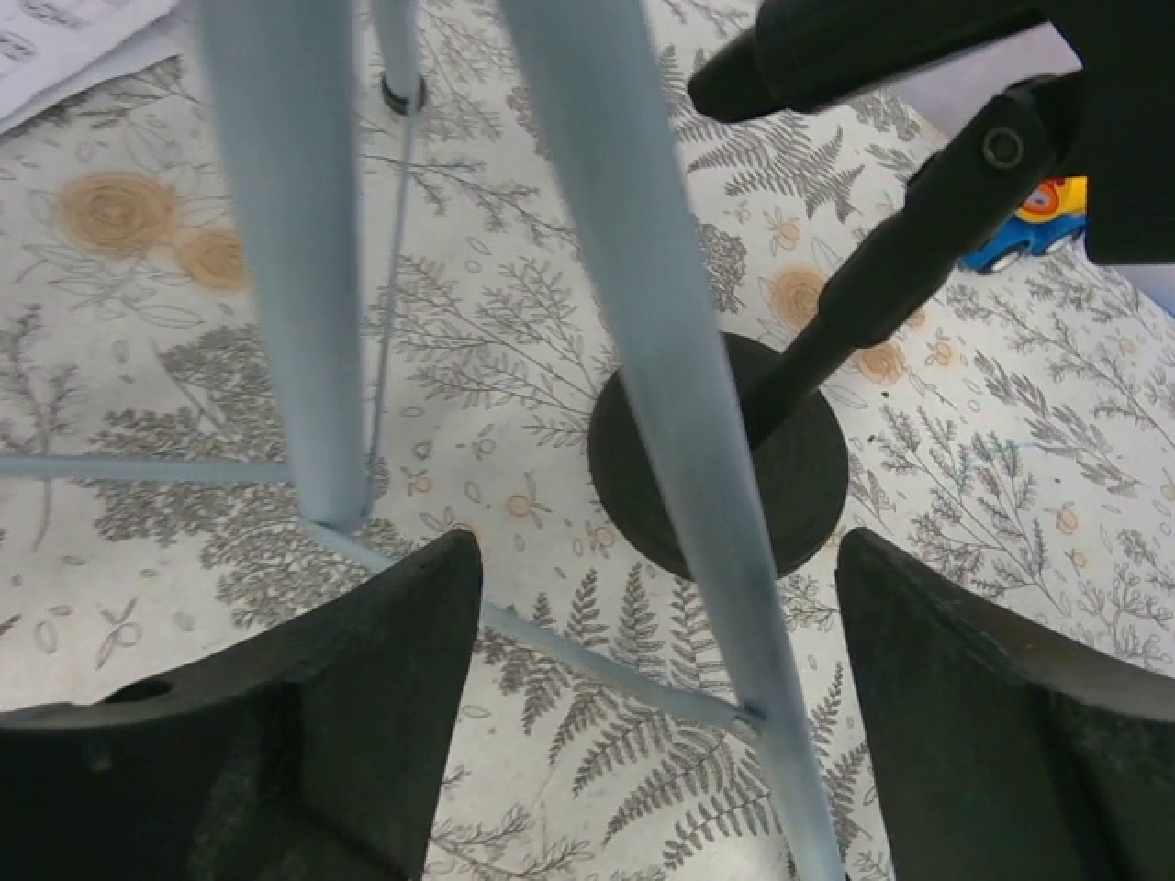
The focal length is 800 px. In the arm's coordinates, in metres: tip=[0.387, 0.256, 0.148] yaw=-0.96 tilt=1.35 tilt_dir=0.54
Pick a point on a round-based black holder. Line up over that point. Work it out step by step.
Round-based black holder: at (803, 487)
Spot straight below the gripper: (656, 547)
Gap right in the image ~ 0.099 m
Gap up in the image ~ 0.078 m
Image right, in the arm's axes = (cos(yaw), sin(yaw)) = (cos(-0.96), sin(-0.96)) = (0.574, -0.819)
Image up, in the arm's axes = (-sin(yaw), cos(yaw)) = (0.819, 0.574)
Move = gap right * image right + gap up * image up = 0.099 * (0.574, -0.819) + 0.078 * (0.819, 0.574) = (0.121, -0.036) m
New position = tip + move = (0.387, 0.256) + (0.121, -0.036) = (0.508, 0.220) m
Distance to move = sqrt(0.121**2 + (-0.036)**2) = 0.126 m
Lined up already (within 0.02 m)? 0.126 >= 0.02, so no
